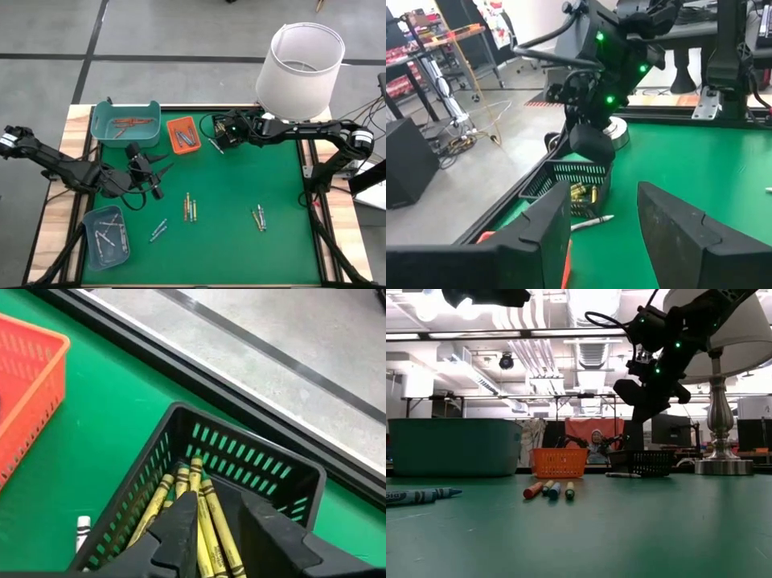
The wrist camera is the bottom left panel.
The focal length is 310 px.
Say which of the orange tray near (x=26, y=401) and the black tray near (x=286, y=482) is closer to the gripper's fingertips. the black tray
